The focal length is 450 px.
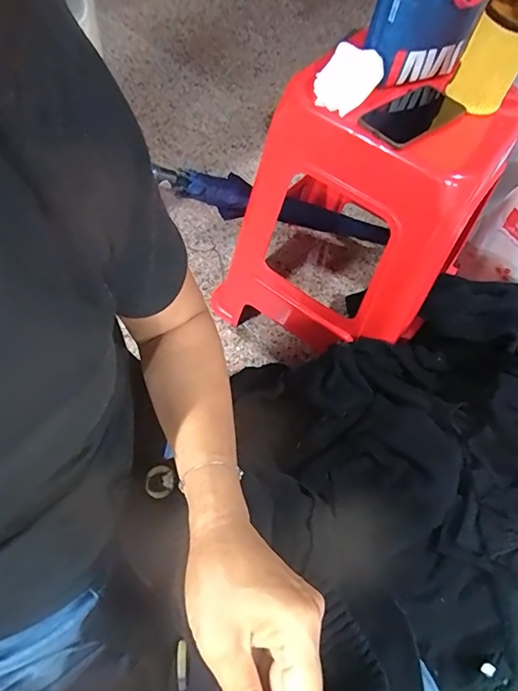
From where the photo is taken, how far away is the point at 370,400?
0.718 m

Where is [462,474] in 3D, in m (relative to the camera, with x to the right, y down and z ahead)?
(0.278, 0.176, 0.619)

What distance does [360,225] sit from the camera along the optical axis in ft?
3.255

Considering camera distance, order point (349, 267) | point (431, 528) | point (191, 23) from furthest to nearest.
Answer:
point (191, 23) → point (349, 267) → point (431, 528)

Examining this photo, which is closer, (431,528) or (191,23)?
(431,528)

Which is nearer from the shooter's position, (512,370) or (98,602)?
(98,602)

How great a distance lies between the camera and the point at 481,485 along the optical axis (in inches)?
24.13

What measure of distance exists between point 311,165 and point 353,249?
492mm

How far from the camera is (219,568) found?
0.265 metres

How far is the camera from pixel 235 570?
0.264m

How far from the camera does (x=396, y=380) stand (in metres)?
0.742

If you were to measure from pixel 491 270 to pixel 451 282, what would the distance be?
0.326 metres

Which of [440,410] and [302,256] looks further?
[302,256]

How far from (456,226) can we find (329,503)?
17.81 inches

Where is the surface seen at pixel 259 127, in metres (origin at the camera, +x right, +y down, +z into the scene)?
(0.001, -0.639, 1.326)

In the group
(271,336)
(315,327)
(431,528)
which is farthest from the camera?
(271,336)

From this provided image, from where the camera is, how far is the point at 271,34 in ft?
4.936

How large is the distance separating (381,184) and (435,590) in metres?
0.552

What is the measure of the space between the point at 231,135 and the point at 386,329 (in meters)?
0.796

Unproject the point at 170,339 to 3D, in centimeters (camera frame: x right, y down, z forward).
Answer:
(-7.5, -0.5, 38.1)

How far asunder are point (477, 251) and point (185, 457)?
920 millimetres

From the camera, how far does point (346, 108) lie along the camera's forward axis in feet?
1.931

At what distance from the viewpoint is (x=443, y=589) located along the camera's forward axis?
0.606 m
